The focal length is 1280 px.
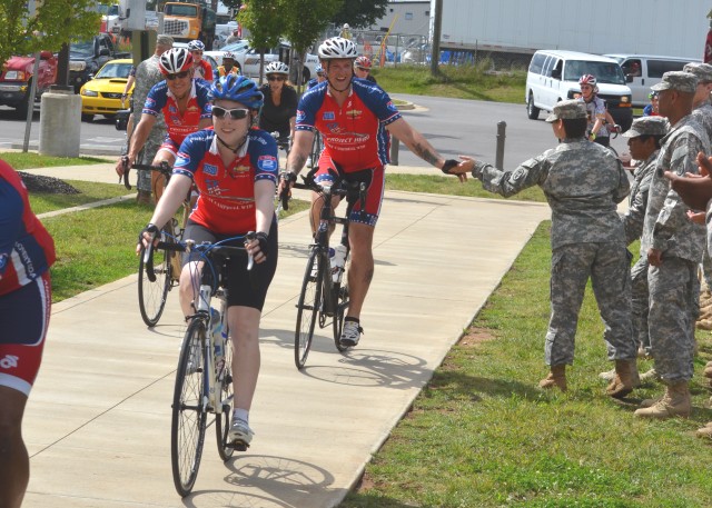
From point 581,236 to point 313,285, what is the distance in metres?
1.97

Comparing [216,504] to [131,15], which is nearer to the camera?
[216,504]

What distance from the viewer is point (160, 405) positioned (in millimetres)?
7473

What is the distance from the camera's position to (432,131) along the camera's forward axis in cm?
3359

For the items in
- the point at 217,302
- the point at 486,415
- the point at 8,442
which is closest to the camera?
the point at 8,442

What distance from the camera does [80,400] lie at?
7.48 meters

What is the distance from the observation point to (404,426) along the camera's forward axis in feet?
24.4

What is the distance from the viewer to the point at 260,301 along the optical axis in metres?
6.40

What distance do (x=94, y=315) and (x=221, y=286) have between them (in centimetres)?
381

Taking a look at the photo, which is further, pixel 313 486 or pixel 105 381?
pixel 105 381

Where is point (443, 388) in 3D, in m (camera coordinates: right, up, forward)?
(0.57, -0.88, 8.38)

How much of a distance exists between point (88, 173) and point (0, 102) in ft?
39.1

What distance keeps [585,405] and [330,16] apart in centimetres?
2256

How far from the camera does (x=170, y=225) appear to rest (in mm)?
9938

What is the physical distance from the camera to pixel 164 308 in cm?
1028

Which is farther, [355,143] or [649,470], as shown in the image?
[355,143]

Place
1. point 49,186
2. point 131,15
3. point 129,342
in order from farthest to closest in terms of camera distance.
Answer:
point 131,15, point 49,186, point 129,342

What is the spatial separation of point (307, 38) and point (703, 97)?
21.0m

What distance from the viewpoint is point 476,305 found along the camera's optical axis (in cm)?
1127

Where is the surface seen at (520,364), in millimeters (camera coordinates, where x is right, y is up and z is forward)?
(1173, -787, 9156)

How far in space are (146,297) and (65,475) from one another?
12.1 feet

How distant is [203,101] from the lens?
10.2 metres

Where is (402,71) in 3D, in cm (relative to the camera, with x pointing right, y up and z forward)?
(196, 774, 5438)
